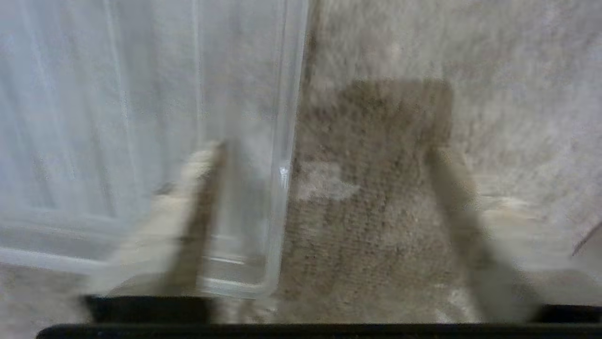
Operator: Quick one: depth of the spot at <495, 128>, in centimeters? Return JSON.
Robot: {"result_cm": 12.3}
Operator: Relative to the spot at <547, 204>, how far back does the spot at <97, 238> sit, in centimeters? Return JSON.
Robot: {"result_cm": 3.5}
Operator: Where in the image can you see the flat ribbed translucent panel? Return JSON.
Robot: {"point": [118, 118]}
